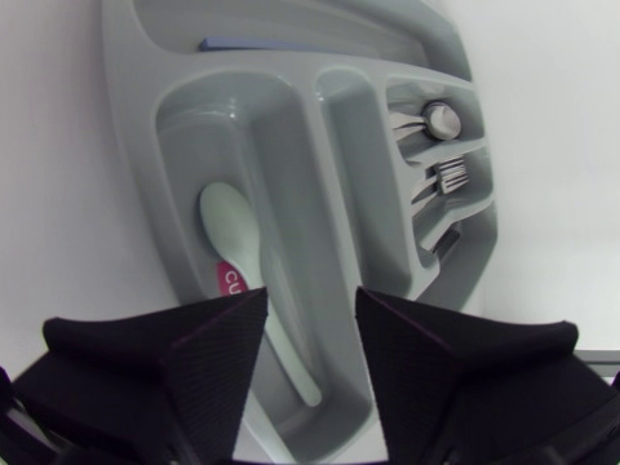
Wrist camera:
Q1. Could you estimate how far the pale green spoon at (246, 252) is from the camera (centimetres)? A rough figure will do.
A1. 13 cm

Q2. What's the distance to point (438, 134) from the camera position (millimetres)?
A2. 279 mm

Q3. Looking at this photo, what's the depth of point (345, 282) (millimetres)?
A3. 127 mm

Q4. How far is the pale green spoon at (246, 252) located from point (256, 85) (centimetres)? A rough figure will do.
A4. 7 cm

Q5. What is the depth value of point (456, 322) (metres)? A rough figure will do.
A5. 0.07 m

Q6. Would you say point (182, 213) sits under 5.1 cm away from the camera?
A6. No

